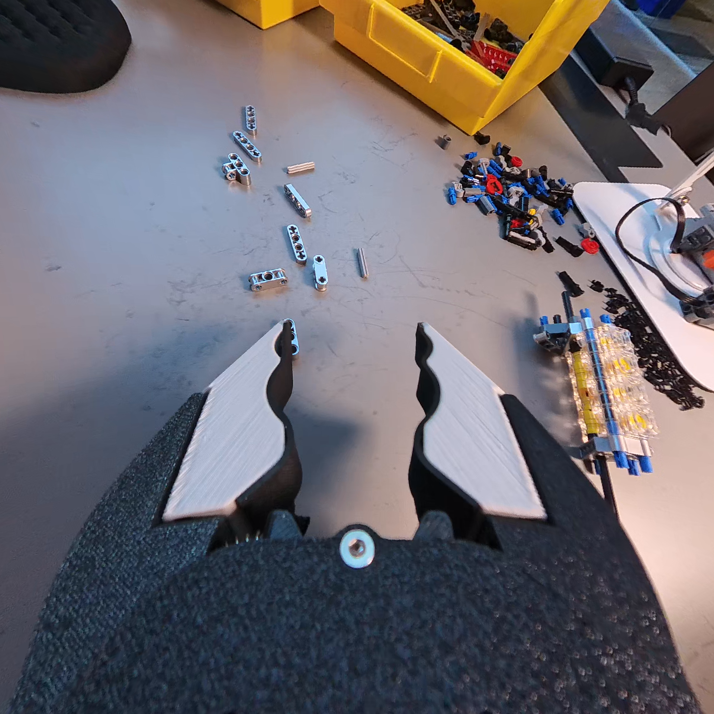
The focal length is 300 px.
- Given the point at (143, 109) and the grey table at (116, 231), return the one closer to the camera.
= grey table at (116, 231)
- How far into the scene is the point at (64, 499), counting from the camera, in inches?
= 5
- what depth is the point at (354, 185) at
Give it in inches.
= 10
